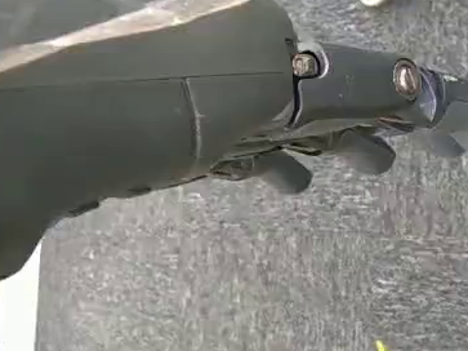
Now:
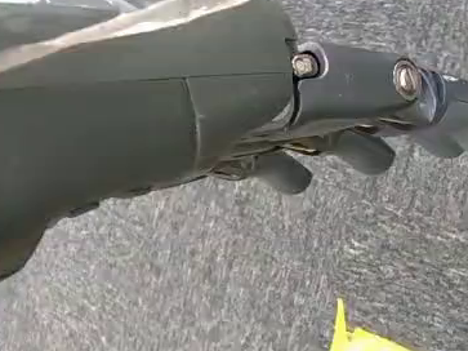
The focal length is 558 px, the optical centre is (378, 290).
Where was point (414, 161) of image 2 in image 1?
[424, 187]
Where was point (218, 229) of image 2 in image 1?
[245, 303]
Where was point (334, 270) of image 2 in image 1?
[367, 313]
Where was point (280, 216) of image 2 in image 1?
[303, 274]
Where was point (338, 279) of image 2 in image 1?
[372, 321]
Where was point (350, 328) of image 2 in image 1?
out of view
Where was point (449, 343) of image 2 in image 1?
out of view
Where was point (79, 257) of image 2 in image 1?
out of view
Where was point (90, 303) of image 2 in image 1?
out of view
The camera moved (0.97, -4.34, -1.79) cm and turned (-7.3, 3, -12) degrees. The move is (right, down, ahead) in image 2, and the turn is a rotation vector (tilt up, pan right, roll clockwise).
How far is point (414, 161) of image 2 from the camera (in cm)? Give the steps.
Match in image 1: (424, 187)
Lens distortion: small
Without the rotation = (424, 187) rotated by (7.3, -3, 12) degrees = (424, 122)
Disparity in y = 122 - 161 = -39 px
Pixels from centre = 122 - 290 = -168 px
Depth = (focal length × move down - pixels from centre × move ahead) / disparity = (558 × (-4.34) - (-168) × (-1.79)) / (-39) = (-2421.72 - 300.72) / (-39) = -2722.44 / (-39) = 69.8 cm
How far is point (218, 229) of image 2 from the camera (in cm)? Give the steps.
Match in image 1: (245, 303)
Lens distortion: small
Without the rotation = (245, 303) rotated by (7.3, -3, 12) degrees = (220, 200)
Disparity in y = 200 - 229 = -29 px
Pixels from centre = 200 - 290 = -90 px
Depth = (focal length × move down - pixels from centre × move ahead) / disparity = (558 × (-4.34) - (-90) × (-1.79)) / (-29) = (-2421.72 - 161.1) / (-29) = -2582.82 / (-29) = 89.1 cm
